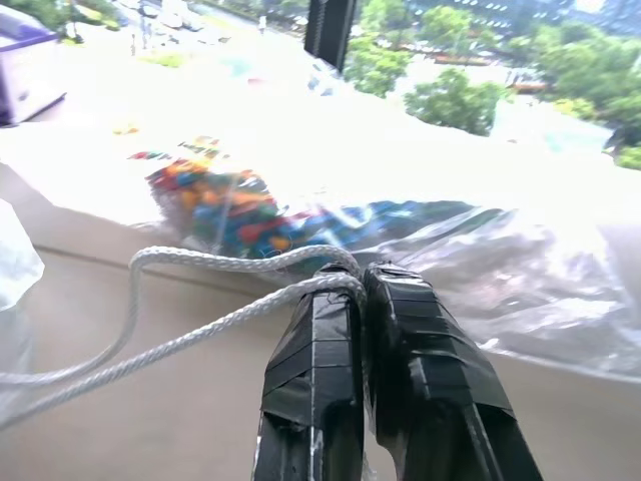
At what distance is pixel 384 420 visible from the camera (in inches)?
2.67

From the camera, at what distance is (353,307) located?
0.245ft

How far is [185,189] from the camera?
0.199 m

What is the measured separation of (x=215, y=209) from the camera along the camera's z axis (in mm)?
203

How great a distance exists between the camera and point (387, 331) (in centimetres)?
6.8

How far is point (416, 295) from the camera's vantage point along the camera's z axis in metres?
0.073

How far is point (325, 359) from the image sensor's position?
6.0 cm

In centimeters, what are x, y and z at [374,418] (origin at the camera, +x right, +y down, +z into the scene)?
(1.2, 3.3, 7.2)

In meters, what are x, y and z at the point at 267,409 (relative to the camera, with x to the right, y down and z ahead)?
(-0.006, 0.025, 0.057)

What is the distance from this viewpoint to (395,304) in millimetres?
70

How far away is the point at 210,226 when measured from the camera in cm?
19.7
